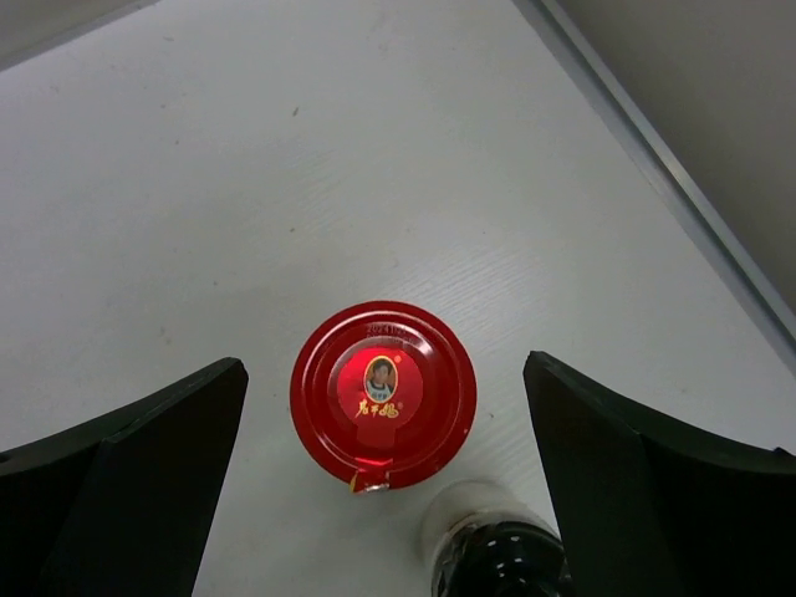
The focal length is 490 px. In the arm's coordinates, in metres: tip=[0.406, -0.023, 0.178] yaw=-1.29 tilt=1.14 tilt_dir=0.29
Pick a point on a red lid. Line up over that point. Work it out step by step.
Red lid: pixel (382, 384)
Spot straight below the gripper: (387, 374)
Gap right in the image ≈ -0.002 m
Gap up in the image ≈ -0.003 m
Image right, in the arm's axes = (cos(yaw), sin(yaw)) = (cos(-1.29), sin(-1.29)) = (0.277, -0.961)
Image up, in the arm's axes = (-sin(yaw), cos(yaw)) = (0.961, 0.277)
Move = gap right × image right + gap up × image up = -0.002 × (0.277, -0.961) + (-0.003) × (0.961, 0.277) = (-0.003, 0.001) m
Goal = tip + move = (0.406, -0.023) + (-0.003, 0.001) = (0.403, -0.022) m
Length of the move = √((-0.003)² + 0.001²) = 0.003 m
Lined up before the move (within 0.02 m)? 0.003 < 0.02, so yes
